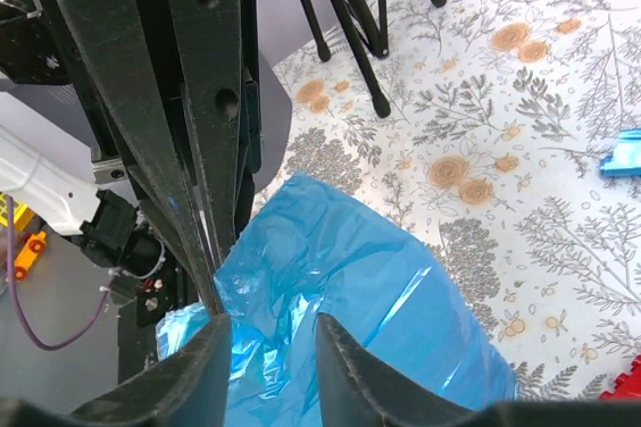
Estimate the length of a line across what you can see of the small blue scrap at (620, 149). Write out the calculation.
True size ≈ 3.4 cm
Endpoints: (620, 133), (620, 176)
Size in the image = 176 − 133 = 43 px
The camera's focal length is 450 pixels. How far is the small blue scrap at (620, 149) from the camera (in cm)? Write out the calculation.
Depth = focal length × true size ÷ size in the image = 450 × 3.4 ÷ 43 = 35.6 cm
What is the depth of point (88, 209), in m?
0.536
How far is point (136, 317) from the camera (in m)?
0.633
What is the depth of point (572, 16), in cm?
46.2
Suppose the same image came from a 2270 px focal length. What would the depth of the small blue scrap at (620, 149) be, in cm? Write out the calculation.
Depth = focal length × true size ÷ size in the image = 2270 × 3.4 ÷ 43 = 179.5 cm
